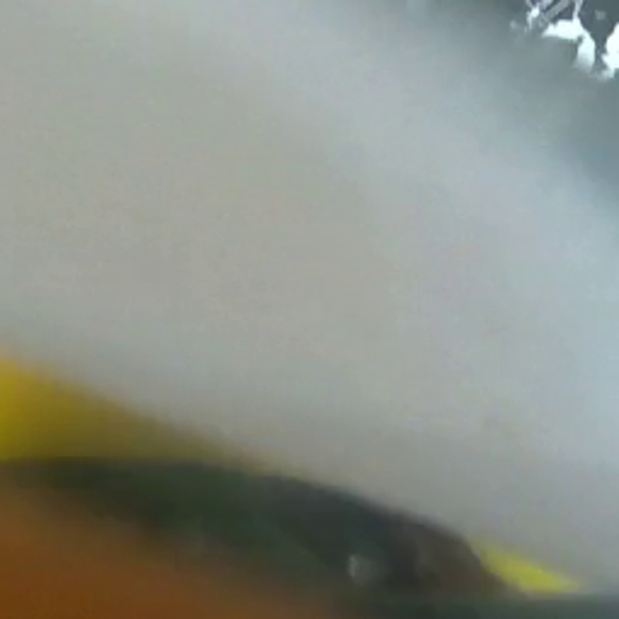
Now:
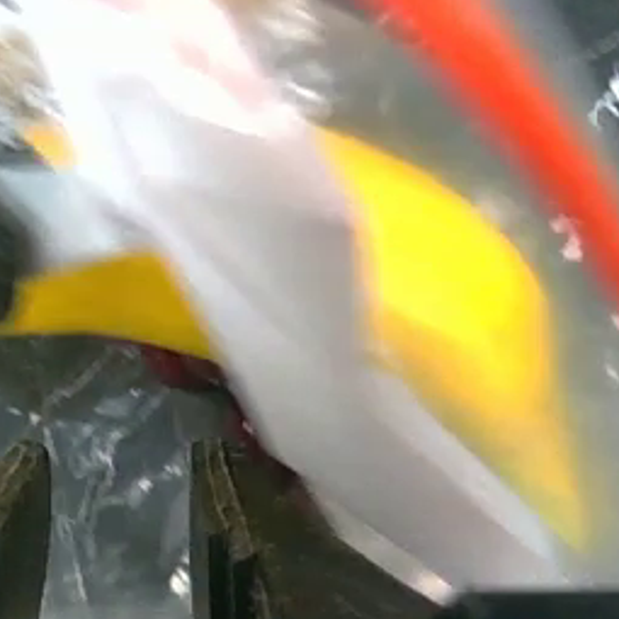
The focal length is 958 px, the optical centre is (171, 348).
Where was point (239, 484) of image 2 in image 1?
on the gripper
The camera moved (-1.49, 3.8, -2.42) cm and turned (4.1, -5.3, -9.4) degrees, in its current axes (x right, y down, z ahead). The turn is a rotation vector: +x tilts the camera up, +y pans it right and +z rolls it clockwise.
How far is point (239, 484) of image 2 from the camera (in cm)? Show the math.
In image 1: it moves with the camera, so can't triangulate
Estimated depth ≈ 12.1 cm
